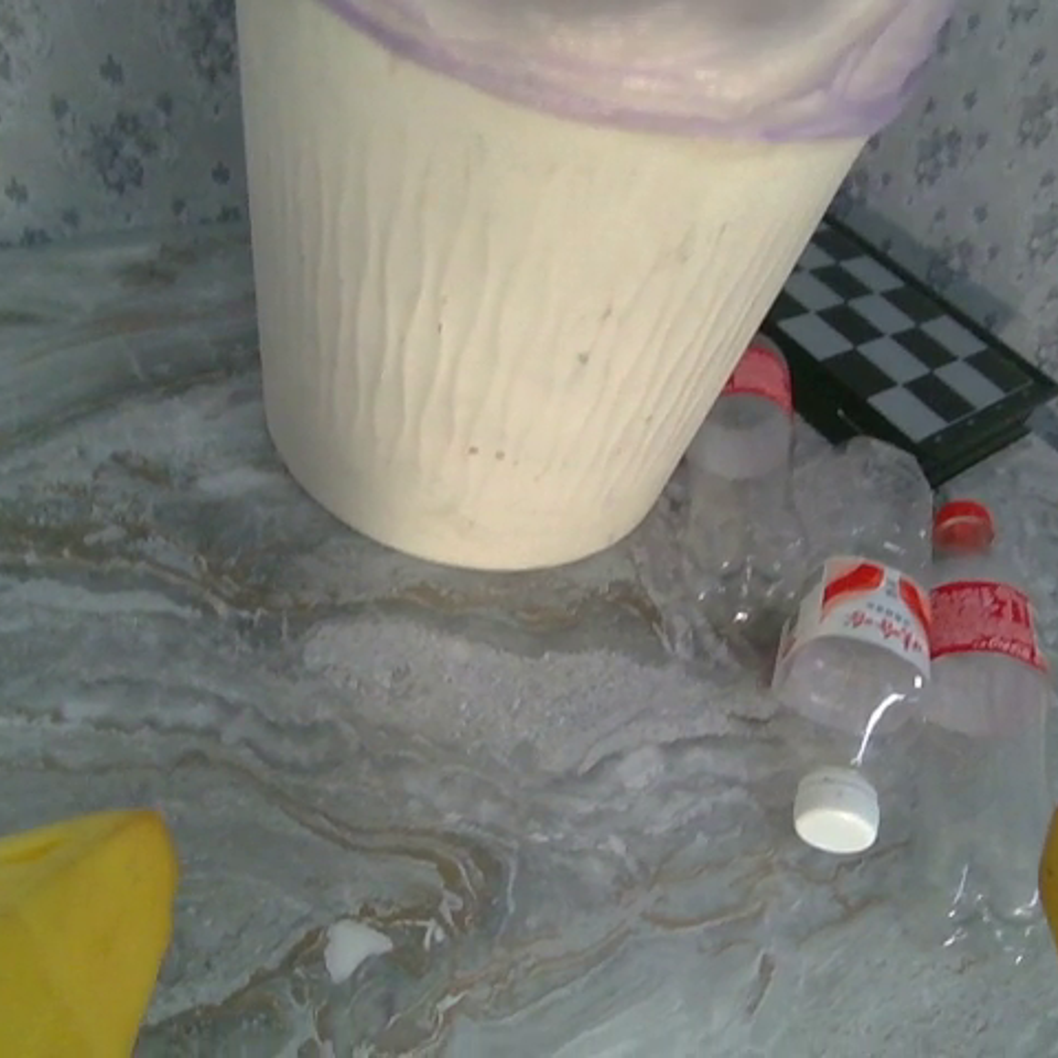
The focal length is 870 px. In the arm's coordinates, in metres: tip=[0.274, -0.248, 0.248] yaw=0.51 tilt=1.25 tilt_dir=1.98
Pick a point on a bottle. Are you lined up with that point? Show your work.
Bottle: pixel (851, 662)
Going straight down, the gripper lands: below the image
Offset right in the image ≈ 0.159 m
Offset up in the image ≈ 0.179 m
Image right, in the arm's axes = (cos(yaw), sin(yaw)) = (cos(0.51), sin(0.51)) = (0.873, 0.488)
Image up, in the arm's axes = (-sin(yaw), cos(yaw)) = (-0.488, 0.873)
Move = offset right · image right + offset up · image up = 0.159 · (0.873, 0.488) + 0.179 · (-0.488, 0.873) = (0.051, 0.234) m
New position = tip + move = (0.274, -0.248) + (0.051, 0.234) = (0.325, -0.014) m
Distance to move = √(0.051² + 0.234²) = 0.239 m
Lined up (within 0.02 m)? 0.239 ≥ 0.02, so no
